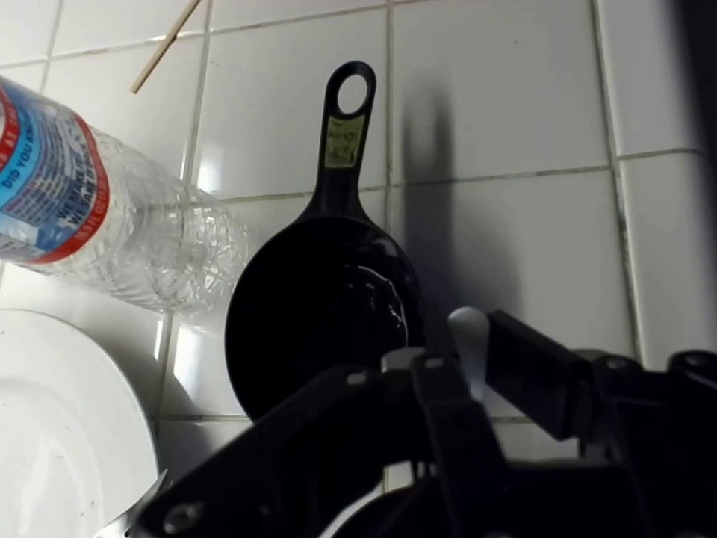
farther from camera (the surface at column 420, row 223 vs the thin white utensil near column 471, row 332):
the surface at column 420, row 223
camera depth of the surface at column 269, row 187:
28.9 cm
the surface at column 76, row 31 depth (from camera):
36.3 cm
